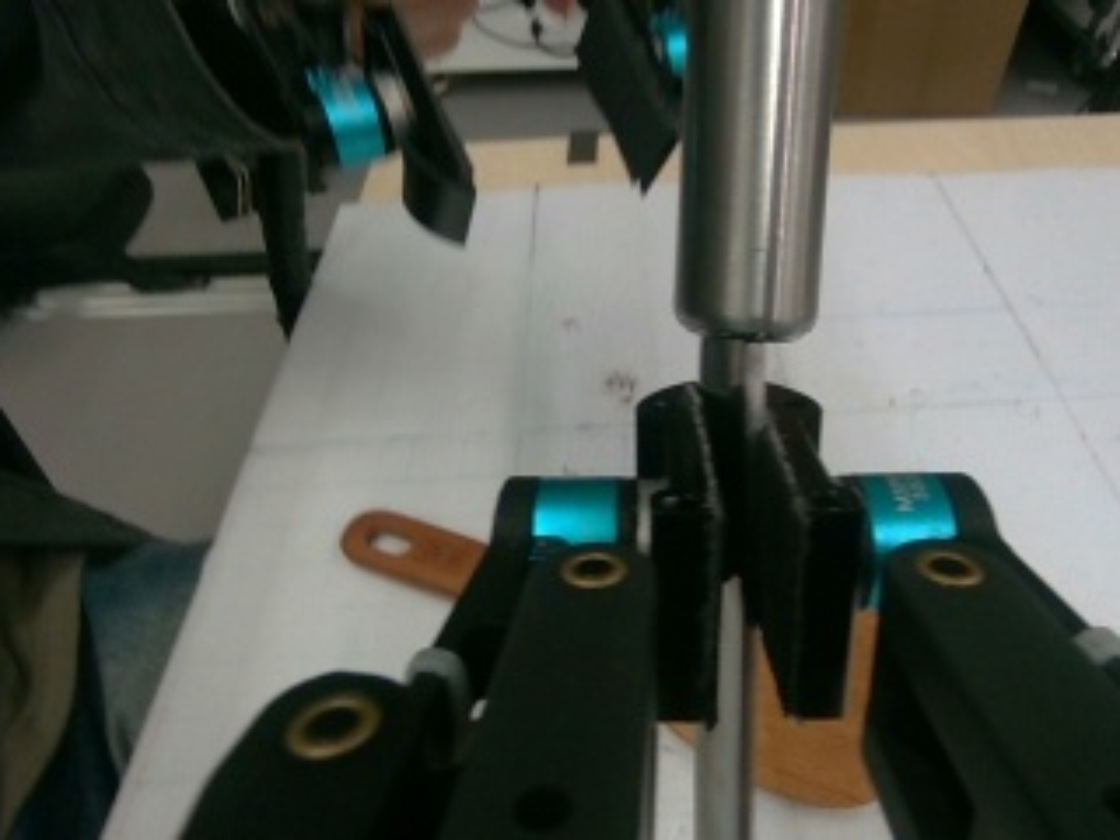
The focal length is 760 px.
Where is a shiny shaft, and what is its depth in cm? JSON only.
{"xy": [764, 43], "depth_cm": 8.4}
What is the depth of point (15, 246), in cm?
34.0
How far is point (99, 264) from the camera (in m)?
0.352
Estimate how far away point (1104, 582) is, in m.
0.289
